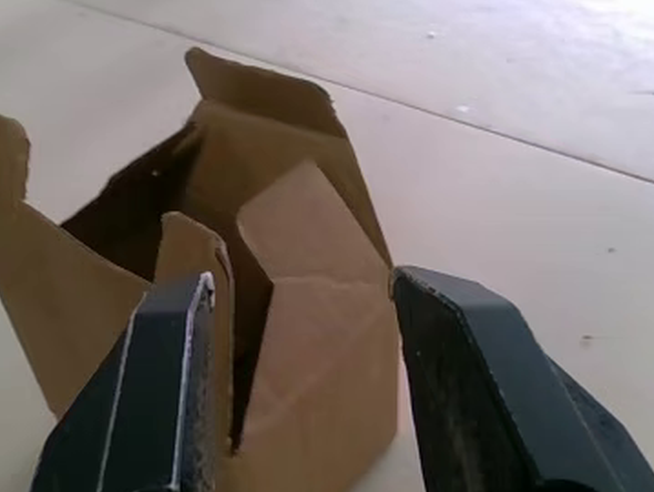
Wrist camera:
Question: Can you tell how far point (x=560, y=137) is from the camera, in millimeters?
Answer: 302 millimeters.

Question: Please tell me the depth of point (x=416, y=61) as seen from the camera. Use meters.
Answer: It's about 0.364 meters away.

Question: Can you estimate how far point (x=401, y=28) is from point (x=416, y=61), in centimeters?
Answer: It comes to 3.7 centimeters.

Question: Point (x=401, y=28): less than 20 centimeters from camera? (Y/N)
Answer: N

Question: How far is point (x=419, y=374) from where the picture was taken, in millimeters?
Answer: Maybe 91 millimeters.

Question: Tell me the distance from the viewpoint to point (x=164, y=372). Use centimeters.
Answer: Point (x=164, y=372) sits about 6.9 centimeters away.

